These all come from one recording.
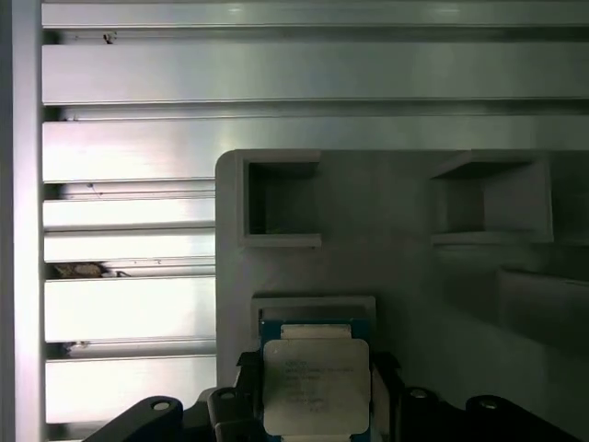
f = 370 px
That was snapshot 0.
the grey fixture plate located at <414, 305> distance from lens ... 18.0 cm
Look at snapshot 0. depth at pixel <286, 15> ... 18.9 cm
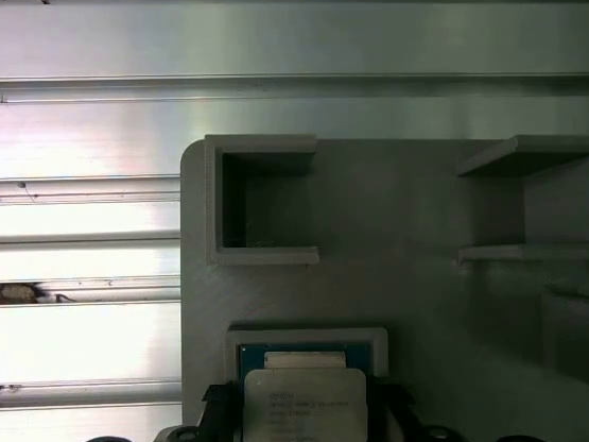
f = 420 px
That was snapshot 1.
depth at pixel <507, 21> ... 18.0 cm
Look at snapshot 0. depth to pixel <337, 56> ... 18.9 cm
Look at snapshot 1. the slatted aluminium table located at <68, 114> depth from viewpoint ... 16.4 cm
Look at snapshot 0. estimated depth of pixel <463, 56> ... 19.2 cm
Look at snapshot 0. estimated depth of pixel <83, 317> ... 18.1 cm
